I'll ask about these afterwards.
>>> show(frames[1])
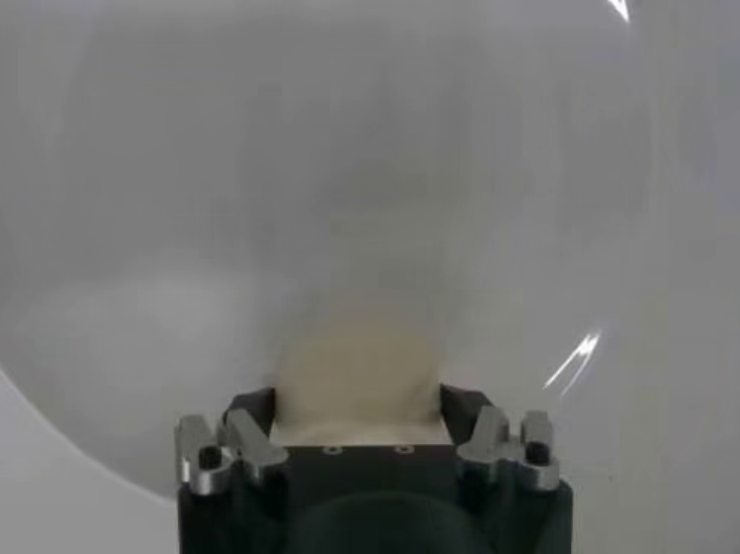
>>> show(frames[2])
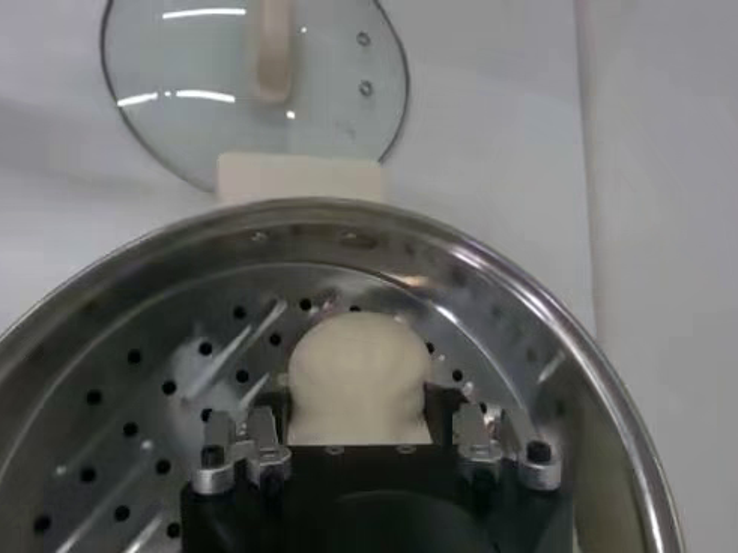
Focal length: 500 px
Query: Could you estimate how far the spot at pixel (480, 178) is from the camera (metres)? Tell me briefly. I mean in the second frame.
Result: Somewhere near 0.506 m.
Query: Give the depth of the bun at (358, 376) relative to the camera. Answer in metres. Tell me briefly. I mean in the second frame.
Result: 0.227 m.
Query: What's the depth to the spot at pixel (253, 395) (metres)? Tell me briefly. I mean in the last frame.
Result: About 0.244 m.
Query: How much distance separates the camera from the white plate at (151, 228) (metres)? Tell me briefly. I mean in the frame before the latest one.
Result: About 0.198 m from the camera.
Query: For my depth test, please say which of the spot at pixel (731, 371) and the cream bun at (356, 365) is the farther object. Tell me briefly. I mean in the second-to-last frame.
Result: I'd go with the spot at pixel (731, 371).
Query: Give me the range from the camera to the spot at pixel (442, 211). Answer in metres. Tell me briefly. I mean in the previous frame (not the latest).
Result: Looks like 0.241 m.
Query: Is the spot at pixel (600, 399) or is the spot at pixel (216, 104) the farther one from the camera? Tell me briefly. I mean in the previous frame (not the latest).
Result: The spot at pixel (600, 399), it's more distant.
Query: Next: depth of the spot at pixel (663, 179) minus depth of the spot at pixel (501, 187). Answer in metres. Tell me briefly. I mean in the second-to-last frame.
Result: The spot at pixel (663, 179) is 0.040 m farther back.
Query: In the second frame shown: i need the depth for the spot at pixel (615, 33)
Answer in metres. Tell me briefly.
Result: Its depth is about 0.565 m.
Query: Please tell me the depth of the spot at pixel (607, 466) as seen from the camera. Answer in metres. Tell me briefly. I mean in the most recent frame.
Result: 0.245 m, roughly.
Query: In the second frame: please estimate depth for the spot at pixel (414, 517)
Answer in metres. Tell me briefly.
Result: About 0.132 m.
